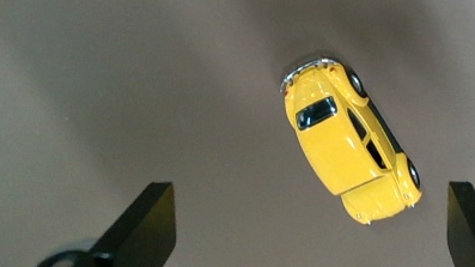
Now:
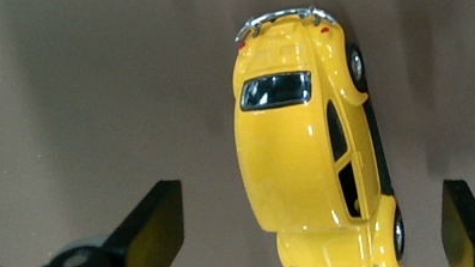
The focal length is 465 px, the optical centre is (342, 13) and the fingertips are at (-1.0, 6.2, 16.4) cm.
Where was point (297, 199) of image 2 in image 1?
[347, 171]
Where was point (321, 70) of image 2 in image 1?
[337, 92]
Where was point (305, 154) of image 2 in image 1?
[344, 144]
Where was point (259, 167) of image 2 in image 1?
[320, 160]
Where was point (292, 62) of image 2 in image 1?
[319, 94]
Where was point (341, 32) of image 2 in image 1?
[341, 67]
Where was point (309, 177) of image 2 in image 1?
[350, 156]
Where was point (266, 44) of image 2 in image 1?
[300, 89]
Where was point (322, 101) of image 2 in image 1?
[344, 110]
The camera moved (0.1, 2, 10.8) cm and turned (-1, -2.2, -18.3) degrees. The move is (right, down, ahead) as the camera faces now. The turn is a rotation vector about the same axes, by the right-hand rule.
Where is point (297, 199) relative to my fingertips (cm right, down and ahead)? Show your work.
Same point in image 1: (347, 171)
Lens distortion: small
Corrected for the turn = (347, 171) rotated by (1, 2.2, 18.3) degrees = (316, 158)
Parallax in y = 158 - 199 = -41 px
Pixels from centre = 158 - 13 = 145 px
Depth = (focal length × move down - pixels from centre × move ahead) / parallax = (465 × 2 - 145 × 10.8) / (-41) = (930 - 1566) / (-41) = -636 / (-41) = 15.5 cm
Right of the camera = (x - centre x) × depth / focal length = (297 - 342) × 15.5 / 465 = -1.5 cm
Down from the camera = (y - centre y) × depth / focal length = (199 - 13) × 15.5 / 465 = 6.2 cm
Offset = (right, down, depth) - fingertips = (-1.5, 6.2, 15.5) - (-1.0, 6.2, 16.4) = (-0.5, 0.0, -0.9) cm
If I closed now, would that point be between the fingertips? yes
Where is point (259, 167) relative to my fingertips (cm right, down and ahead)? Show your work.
Same point in image 1: (320, 160)
Lens distortion: small
Corrected for the turn = (320, 160) rotated by (1, 2.2, 18.3) degrees = (294, 139)
Parallax in x = 294 - 259 = 35 px
Pixels from centre = 294 - 342 = -48 px
Depth = (focal length × move right - pixels from centre × move ahead) / parallax = (465 × 0.1 - (-48) × 10.8) / 35 = (46.5 - (-518.4)) / 35 = 564.9 / 35 = 16.1 cm
Right of the camera = (x - centre x) × depth / focal length = (259 - 342) × 16.1 / 465 = -2.9 cm
Down from the camera = (y - centre y) × depth / focal length = (167 - 13) × 16.1 / 465 = 5.3 cm
Offset = (right, down, depth) - fingertips = (-2.9, 5.3, 16.1) - (-1.0, 6.2, 16.4) = (-1.9, -0.9, -0.3) cm
If I closed now, would that point be between the fingertips? yes
